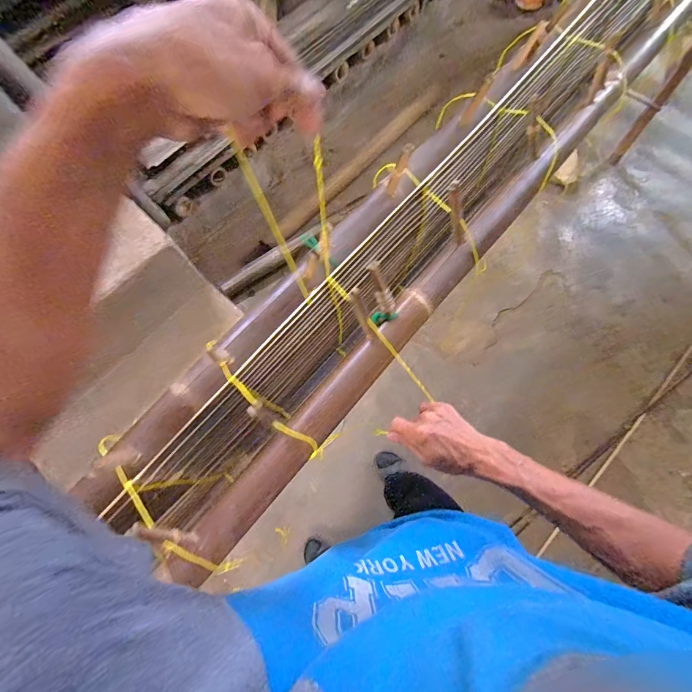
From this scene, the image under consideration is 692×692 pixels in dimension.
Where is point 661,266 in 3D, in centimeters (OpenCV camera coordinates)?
(129.3, -32.7, 144.6)

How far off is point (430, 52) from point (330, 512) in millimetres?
2038

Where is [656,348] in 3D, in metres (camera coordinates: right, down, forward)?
(1.234, 0.009, 1.405)

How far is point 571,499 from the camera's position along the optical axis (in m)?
0.345

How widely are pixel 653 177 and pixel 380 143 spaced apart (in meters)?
1.174

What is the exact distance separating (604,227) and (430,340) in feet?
2.755

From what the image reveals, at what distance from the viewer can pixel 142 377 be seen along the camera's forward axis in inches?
36.47

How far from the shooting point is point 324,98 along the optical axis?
142.8 centimetres

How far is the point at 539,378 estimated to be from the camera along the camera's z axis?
153.8cm

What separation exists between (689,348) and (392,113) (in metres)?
1.607

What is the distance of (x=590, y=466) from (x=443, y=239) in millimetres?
1367

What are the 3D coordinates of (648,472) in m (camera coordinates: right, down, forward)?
(1.071, 0.448, 1.251)

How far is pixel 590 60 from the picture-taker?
544mm

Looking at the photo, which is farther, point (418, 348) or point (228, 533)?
point (418, 348)

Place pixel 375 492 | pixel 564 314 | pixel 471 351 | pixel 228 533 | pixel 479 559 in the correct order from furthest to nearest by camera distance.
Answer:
pixel 471 351 → pixel 564 314 → pixel 375 492 → pixel 228 533 → pixel 479 559

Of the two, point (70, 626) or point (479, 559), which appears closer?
point (70, 626)

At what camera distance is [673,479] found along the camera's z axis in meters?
1.214

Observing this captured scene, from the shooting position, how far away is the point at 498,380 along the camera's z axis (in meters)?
1.606

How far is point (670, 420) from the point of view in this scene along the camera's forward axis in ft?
4.602

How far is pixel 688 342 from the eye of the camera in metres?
1.396

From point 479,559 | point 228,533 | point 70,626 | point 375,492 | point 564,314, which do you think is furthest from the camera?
point 564,314

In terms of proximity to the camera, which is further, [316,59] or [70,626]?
[316,59]

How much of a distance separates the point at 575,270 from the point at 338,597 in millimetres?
1608
